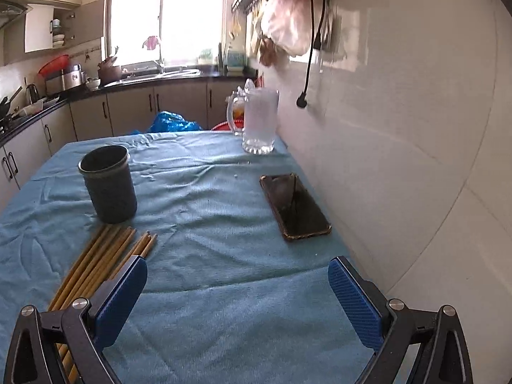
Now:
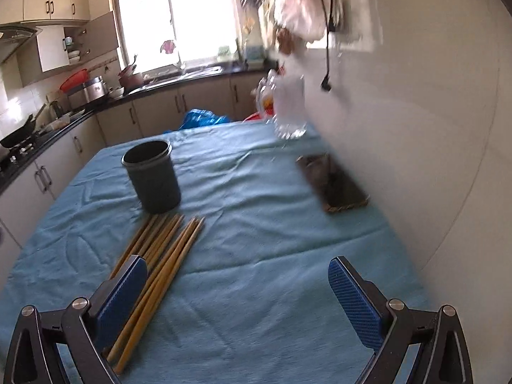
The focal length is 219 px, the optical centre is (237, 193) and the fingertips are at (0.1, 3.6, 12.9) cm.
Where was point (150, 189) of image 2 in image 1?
[105, 198]
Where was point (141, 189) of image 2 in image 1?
[96, 197]
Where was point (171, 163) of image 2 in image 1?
[129, 171]
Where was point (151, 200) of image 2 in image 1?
[105, 209]
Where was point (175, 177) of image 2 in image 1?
[132, 187]
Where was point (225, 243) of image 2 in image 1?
[175, 264]
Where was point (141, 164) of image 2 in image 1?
[96, 173]
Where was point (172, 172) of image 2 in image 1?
[128, 182]
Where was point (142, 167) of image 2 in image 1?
[97, 175]
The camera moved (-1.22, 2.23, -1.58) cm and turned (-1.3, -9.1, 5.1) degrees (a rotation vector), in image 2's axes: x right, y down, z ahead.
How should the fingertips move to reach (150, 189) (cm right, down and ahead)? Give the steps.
Match in image 1: (105, 198)
Lens distortion: too large to triangulate
Depth ≈ 32.0 cm
Right of the camera ≈ -13.5 cm
Down from the camera ≈ -0.6 cm
Offset = (right, down, depth) − fingertips = (-13.5, -0.6, 32.0) − (0.1, 3.6, 12.9) = (-13.6, -4.2, 19.1) cm
Between the fingers? no
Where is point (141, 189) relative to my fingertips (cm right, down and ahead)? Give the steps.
Match in image 1: (96, 197)
Lens distortion: too large to triangulate
Depth ≈ 31.8 cm
Right of the camera ≈ -15.0 cm
Down from the camera ≈ -0.7 cm
Offset = (right, down, depth) − fingertips = (-15.0, -0.7, 31.8) − (0.1, 3.6, 12.9) = (-15.1, -4.3, 18.9) cm
Between the fingers? no
